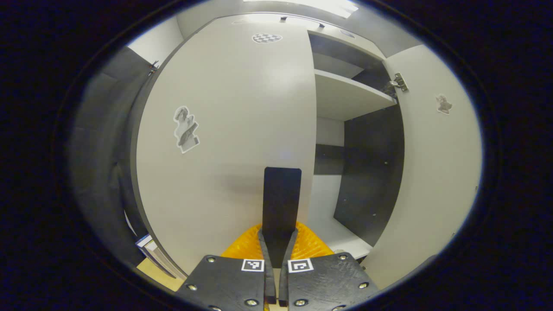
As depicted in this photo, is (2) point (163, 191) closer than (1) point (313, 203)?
Yes

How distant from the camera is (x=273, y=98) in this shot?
15.3 cm

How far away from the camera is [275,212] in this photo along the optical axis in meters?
0.118

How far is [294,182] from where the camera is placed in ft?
0.392

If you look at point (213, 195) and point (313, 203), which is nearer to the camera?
point (213, 195)

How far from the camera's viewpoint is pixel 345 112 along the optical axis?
384 mm

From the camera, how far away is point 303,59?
6.24 inches

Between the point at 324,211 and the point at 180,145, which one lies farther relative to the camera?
the point at 324,211

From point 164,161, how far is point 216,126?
3.58 inches

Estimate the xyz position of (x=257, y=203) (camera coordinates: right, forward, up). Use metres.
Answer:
(-0.021, 0.152, -0.061)

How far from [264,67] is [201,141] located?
0.139 metres

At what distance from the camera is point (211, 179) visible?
0.146m

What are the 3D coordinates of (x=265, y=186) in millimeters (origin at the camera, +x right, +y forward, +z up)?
(-9, 118, -29)

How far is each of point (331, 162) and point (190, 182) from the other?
464 mm

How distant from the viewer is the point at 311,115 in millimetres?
159

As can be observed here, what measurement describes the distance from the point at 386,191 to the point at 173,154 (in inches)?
17.69

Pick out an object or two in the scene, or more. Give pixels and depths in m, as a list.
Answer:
- shoe cabinet (345,93): 0.259 m

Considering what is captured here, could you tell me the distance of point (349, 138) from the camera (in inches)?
17.80
